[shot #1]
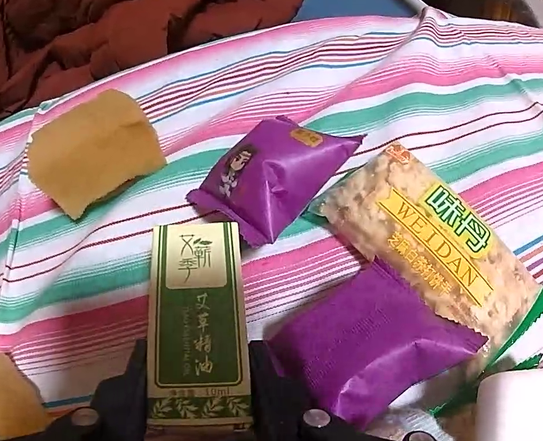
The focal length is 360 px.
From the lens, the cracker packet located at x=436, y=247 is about thirteen centimetres away.
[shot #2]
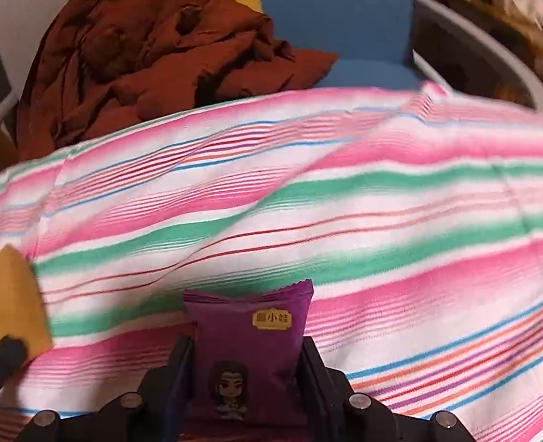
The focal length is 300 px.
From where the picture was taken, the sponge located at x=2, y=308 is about eleven centimetres away.
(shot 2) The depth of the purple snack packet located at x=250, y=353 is ten centimetres.
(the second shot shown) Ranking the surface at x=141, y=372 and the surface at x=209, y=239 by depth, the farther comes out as the surface at x=209, y=239.
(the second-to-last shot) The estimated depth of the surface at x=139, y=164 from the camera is sixteen centimetres.
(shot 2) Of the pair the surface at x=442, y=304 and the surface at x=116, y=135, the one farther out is the surface at x=116, y=135.
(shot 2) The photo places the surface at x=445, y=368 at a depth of eleven centimetres.
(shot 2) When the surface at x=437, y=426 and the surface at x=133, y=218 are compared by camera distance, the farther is the surface at x=133, y=218.
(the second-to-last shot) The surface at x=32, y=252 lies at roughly sixteen centimetres from the camera.
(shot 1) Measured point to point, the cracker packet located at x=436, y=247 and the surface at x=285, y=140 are seven centimetres apart.
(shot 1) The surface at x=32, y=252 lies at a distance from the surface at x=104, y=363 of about eight centimetres.
